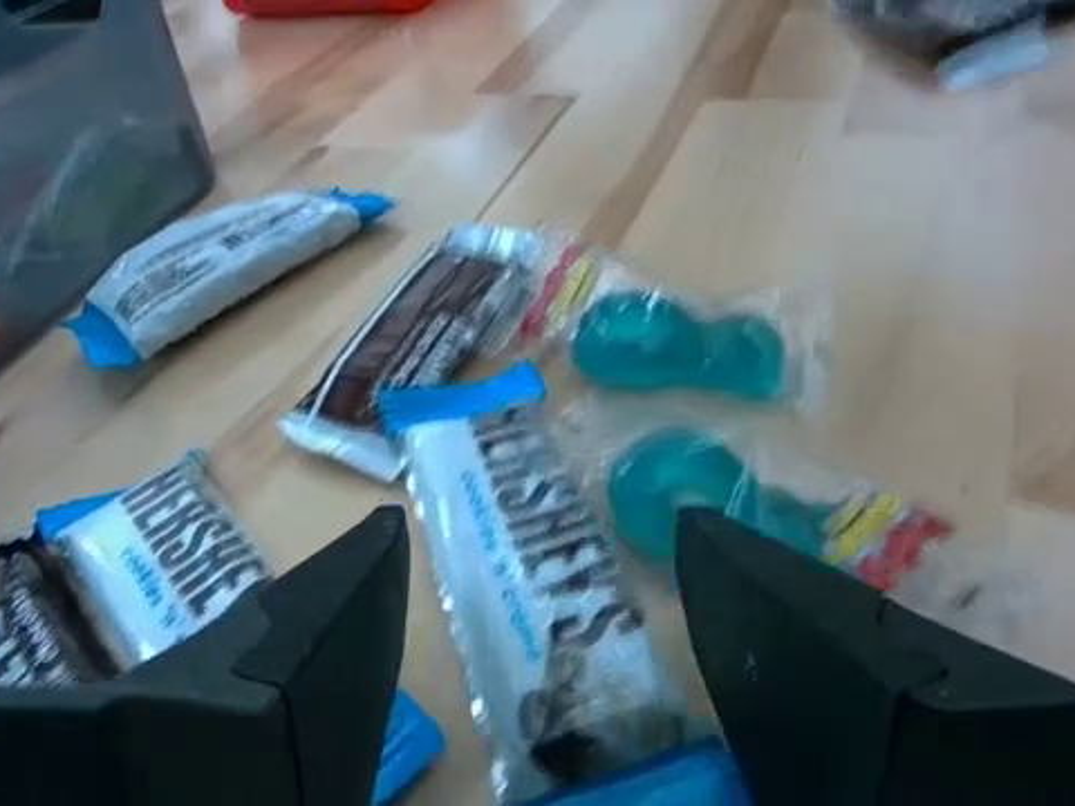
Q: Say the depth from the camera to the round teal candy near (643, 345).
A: Around 149 mm.
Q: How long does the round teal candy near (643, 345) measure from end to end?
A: Around 42 mm.
